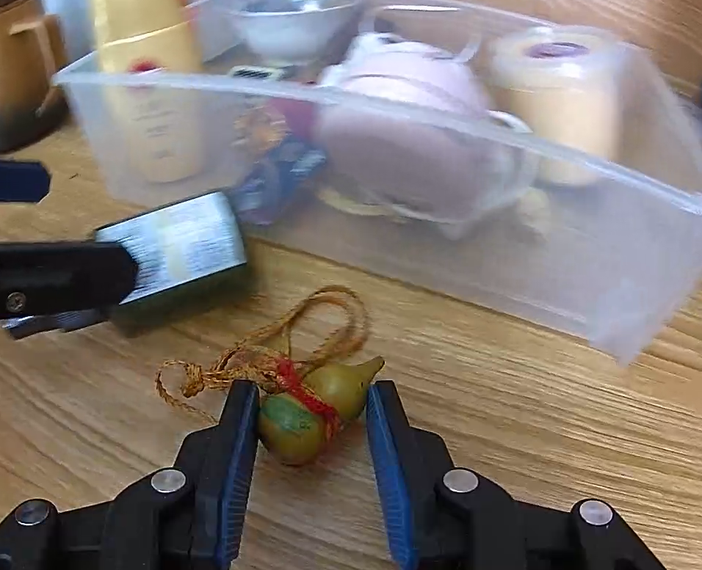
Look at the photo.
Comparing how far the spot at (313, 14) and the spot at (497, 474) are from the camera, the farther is the spot at (313, 14).
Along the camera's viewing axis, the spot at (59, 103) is 25.3 cm out.
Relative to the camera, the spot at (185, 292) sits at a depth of 14.1 cm.
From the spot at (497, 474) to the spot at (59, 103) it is 33.7 cm.
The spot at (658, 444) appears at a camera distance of 13.0 cm.
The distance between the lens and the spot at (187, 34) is 16.6 cm.
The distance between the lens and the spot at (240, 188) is 16.9 cm.
